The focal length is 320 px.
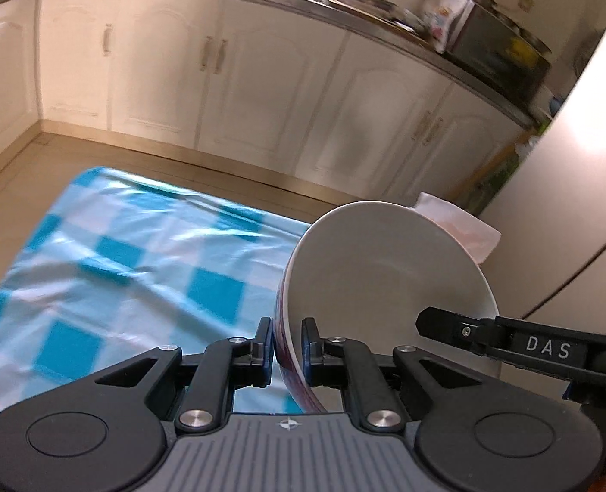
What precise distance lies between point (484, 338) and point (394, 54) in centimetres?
90.8

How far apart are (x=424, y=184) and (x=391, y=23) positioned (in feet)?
2.003

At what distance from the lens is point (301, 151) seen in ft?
3.472

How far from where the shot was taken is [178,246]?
267 millimetres

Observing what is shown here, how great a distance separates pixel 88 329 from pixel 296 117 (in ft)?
2.996

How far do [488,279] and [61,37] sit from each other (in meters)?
1.506

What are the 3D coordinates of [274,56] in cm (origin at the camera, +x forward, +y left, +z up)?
(81.0, 8.0, 54.7)

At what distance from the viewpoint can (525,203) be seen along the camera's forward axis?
670 mm

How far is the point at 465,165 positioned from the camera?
1.074 metres

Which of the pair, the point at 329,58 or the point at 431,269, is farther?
the point at 329,58

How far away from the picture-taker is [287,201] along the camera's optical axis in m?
1.146

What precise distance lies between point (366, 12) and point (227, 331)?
939 mm

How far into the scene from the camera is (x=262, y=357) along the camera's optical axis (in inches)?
3.86

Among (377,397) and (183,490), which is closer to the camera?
(183,490)

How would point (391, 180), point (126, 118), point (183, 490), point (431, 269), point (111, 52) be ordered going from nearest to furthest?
point (183, 490) → point (431, 269) → point (111, 52) → point (126, 118) → point (391, 180)

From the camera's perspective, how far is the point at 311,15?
28.15 inches

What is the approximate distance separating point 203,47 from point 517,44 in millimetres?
1106

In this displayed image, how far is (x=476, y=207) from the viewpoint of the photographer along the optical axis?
1023 mm

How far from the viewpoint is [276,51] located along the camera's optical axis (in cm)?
79.7

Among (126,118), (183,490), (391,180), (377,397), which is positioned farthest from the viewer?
(391,180)

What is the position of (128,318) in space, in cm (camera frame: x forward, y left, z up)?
(20.7, 12.8, -5.3)

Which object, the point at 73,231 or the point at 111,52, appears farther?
the point at 111,52

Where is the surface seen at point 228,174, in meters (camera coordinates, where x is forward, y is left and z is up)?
(1.122, 0.267, 0.260)
